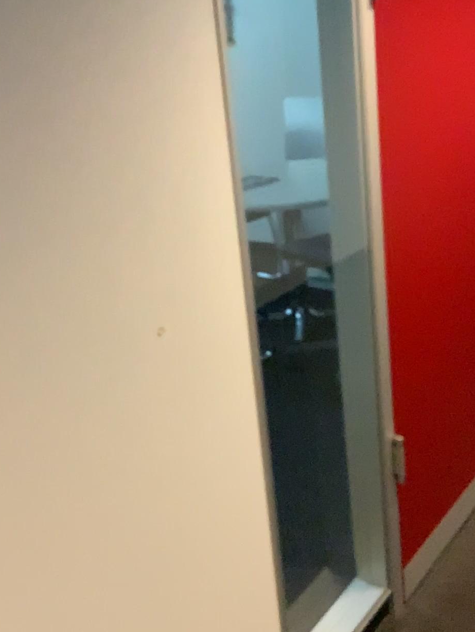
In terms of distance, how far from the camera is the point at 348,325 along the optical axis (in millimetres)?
1891

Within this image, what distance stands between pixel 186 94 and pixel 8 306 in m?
0.45

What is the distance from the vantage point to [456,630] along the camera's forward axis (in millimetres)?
2086

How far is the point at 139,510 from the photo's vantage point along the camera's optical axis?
1.32 meters

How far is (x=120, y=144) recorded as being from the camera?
3.84 feet

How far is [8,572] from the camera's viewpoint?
3.65 feet

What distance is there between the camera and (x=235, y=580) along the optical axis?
1555 millimetres

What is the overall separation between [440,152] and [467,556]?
3.69 feet

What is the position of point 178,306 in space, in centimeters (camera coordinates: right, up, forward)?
(-9, 2, 132)

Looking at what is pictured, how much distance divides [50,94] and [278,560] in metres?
1.69

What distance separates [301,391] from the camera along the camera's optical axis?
11.3 feet

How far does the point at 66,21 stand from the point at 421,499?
1661 mm

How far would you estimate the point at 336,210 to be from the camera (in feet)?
5.87

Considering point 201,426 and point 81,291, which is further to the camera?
point 201,426

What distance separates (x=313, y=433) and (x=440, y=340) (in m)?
1.02

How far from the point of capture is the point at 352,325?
189 cm

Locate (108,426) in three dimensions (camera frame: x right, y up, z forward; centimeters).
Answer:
(-19, -16, 123)

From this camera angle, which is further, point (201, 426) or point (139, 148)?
point (201, 426)

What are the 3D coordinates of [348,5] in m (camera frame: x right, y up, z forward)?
(0.23, 0.63, 1.66)

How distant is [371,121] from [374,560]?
1.11m
